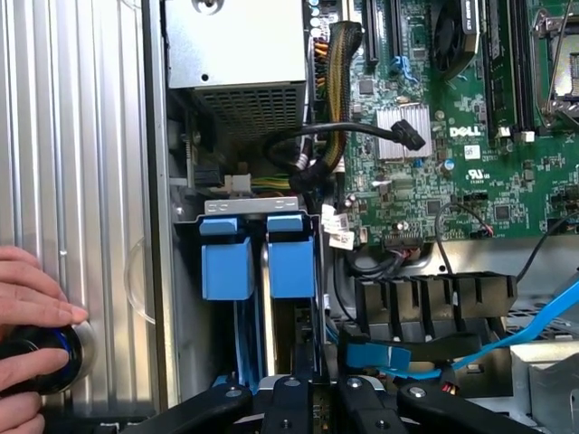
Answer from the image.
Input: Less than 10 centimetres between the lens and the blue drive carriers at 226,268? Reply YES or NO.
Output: NO
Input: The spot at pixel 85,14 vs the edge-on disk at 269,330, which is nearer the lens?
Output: the edge-on disk at 269,330
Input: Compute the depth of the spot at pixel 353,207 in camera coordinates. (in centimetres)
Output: about 30.6 centimetres
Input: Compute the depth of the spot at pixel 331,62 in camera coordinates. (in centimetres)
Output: about 22.5 centimetres
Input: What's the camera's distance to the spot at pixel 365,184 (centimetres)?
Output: about 30.6 centimetres
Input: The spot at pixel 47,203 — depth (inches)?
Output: about 13.2 inches
